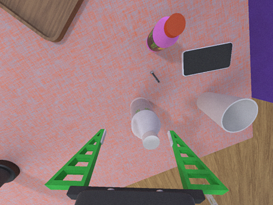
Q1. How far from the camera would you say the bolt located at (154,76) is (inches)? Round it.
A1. Approx. 12 inches

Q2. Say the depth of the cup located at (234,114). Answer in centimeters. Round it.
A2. Approx. 29 centimeters

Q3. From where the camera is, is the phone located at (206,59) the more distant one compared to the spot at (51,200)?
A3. No

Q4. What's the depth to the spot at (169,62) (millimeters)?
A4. Approx. 303 millimeters

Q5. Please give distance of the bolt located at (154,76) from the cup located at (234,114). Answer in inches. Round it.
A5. Approx. 10 inches

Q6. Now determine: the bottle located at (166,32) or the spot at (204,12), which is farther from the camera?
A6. The spot at (204,12)

